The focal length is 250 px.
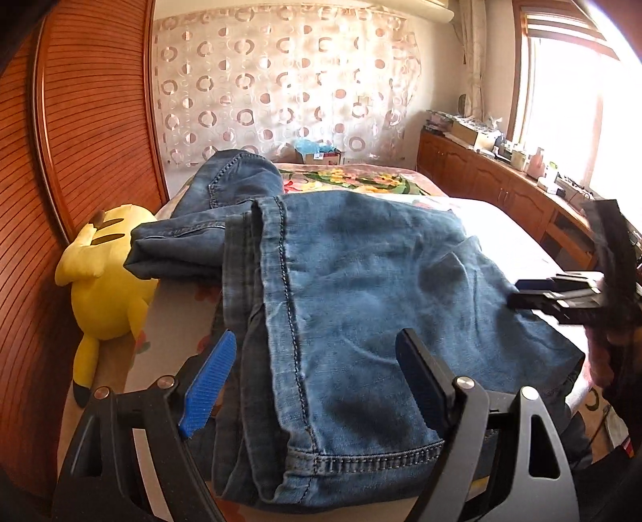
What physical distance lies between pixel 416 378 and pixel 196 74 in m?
2.277

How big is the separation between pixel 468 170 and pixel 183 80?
238.0 cm

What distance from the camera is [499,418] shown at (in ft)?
0.172

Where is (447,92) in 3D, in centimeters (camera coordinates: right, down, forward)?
(128.8, -173.3, 170.6)

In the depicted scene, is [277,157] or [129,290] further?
[277,157]

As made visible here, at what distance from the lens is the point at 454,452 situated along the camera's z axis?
41mm

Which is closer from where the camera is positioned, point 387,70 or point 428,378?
point 428,378

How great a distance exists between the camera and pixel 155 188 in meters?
0.991

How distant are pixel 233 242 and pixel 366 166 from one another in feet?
5.021

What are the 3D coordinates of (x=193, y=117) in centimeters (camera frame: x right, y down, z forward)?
(-101.3, -126.4, 159.2)

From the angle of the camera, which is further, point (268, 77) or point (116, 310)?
point (268, 77)

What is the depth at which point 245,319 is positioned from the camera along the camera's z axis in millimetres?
156

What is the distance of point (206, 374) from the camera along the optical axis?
7.8 centimetres

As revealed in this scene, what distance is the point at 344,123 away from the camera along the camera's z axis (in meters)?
1.876

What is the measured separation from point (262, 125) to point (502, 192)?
1895 mm

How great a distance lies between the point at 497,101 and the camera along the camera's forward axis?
1.310m

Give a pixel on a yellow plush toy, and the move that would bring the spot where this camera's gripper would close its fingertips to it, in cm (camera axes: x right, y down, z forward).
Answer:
[104, 281], offset (-38.8, -1.3, 20.3)

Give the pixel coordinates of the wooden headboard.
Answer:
(80, 121)

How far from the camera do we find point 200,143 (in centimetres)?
174.9
